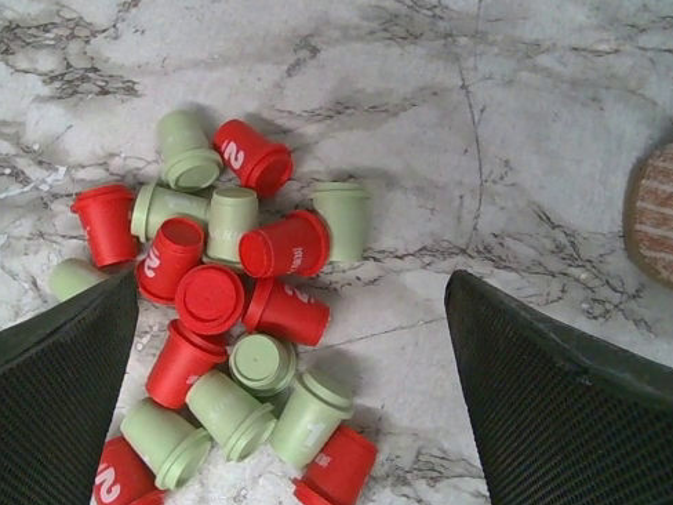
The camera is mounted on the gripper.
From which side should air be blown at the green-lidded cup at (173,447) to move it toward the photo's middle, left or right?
left
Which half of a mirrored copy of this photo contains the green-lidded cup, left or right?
right
